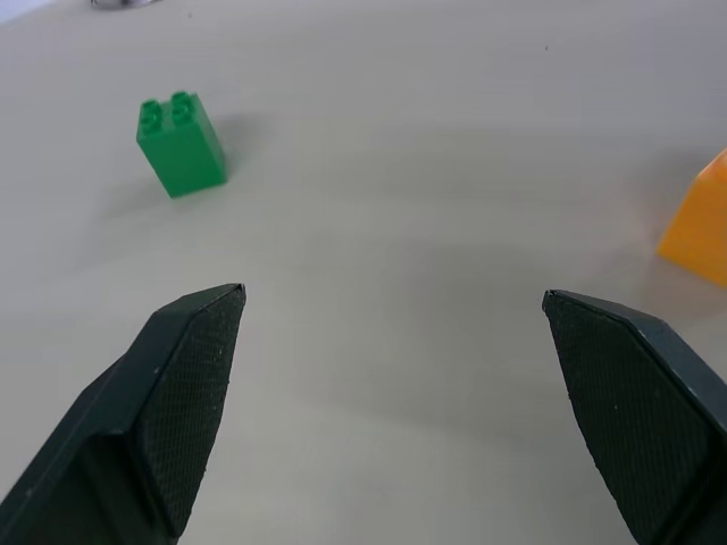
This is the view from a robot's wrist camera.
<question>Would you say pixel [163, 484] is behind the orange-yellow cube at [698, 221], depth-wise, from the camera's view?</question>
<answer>No.</answer>
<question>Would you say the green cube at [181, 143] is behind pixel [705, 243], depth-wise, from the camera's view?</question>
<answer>Yes.</answer>
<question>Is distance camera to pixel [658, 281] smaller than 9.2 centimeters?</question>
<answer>No.</answer>
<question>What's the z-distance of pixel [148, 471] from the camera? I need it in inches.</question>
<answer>2.3</answer>
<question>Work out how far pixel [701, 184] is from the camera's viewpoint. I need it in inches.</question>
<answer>6.1</answer>
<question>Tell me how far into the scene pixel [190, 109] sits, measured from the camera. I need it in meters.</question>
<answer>0.240</answer>
